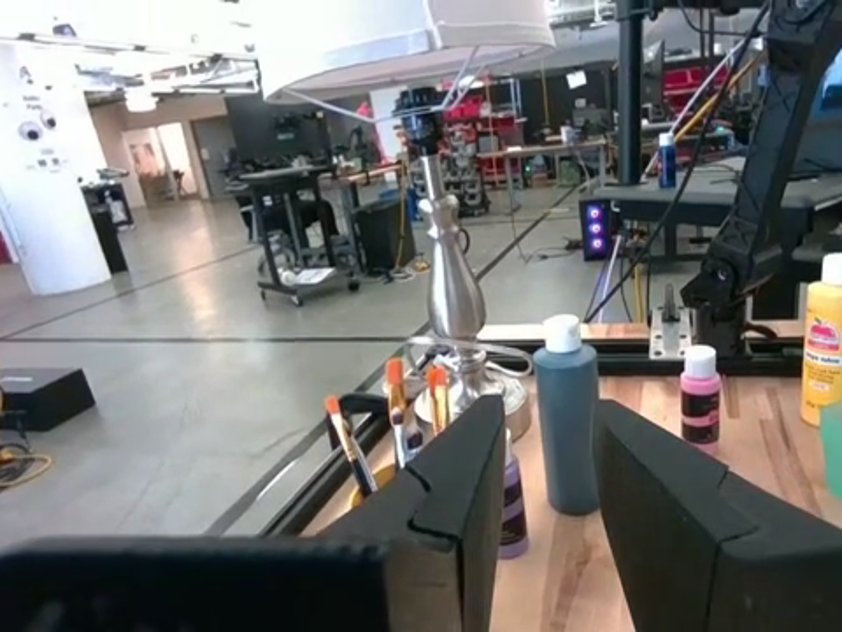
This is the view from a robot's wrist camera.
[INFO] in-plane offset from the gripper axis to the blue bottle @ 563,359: 3.9 cm right and 11.7 cm down
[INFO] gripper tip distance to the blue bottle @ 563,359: 32.0 cm
